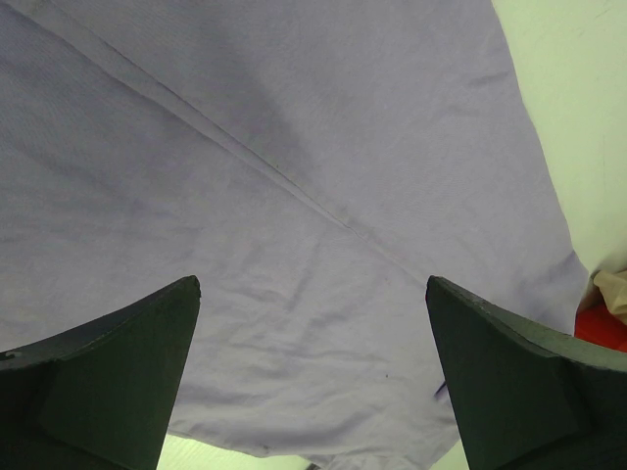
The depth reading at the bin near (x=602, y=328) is 0.491 meters.
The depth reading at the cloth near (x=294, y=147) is 0.194 meters.
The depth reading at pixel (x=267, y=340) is 0.248 meters.
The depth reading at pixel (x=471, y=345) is 0.107 meters.
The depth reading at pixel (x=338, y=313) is 0.270 meters.
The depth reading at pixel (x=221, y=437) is 0.272 meters.
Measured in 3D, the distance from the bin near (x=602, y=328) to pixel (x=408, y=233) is 0.398 meters.
